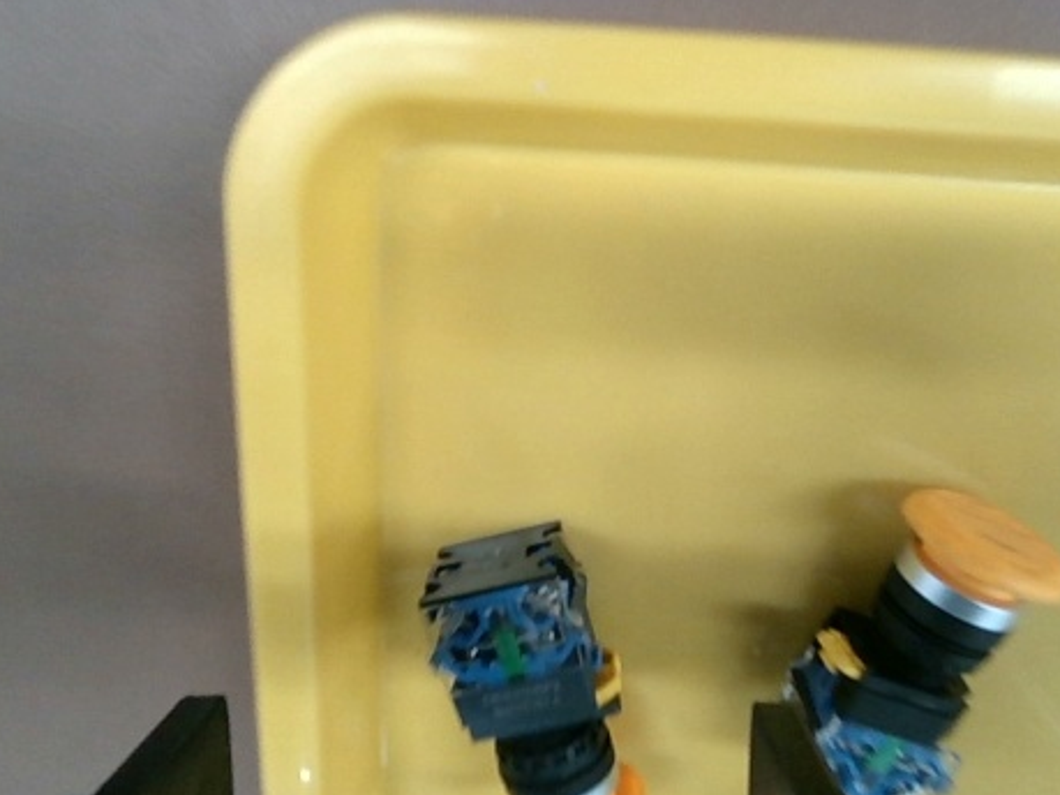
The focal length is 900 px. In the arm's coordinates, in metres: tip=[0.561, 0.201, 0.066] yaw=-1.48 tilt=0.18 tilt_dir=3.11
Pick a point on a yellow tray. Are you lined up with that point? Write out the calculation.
Yellow tray: pixel (684, 296)
Going straight down, the gripper lands at: (514, 610)
Error right in the image ~ 0.040 m
Error up in the image ~ 0.068 m
Image right, in the arm's axes = (cos(yaw), sin(yaw)) = (cos(-1.48), sin(-1.48)) = (0.091, -0.996)
Image up, in the arm's axes = (-sin(yaw), cos(yaw)) = (0.996, 0.091)
Move = error right * image right + error up * image up = 0.040 * (0.091, -0.996) + 0.068 * (0.996, 0.091) = (0.071, -0.034) m
New position = tip + move = (0.561, 0.201) + (0.071, -0.034) = (0.632, 0.167) m
Distance to move = sqrt(0.071**2 + (-0.034)**2) = 0.079 m
Lined up (within 0.02 m)? 0.079 >= 0.02, so no
